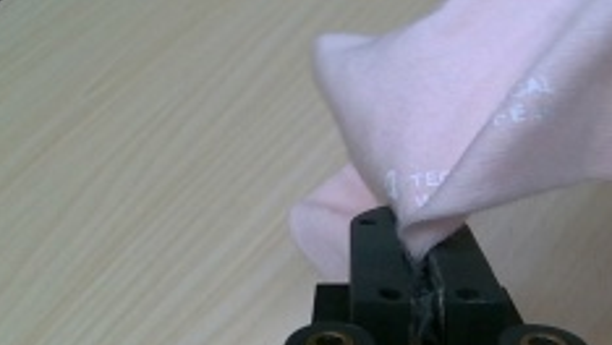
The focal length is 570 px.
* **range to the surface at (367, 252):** 0.088 m
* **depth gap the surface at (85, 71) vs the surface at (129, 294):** 0.111 m
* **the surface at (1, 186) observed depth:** 0.292 m
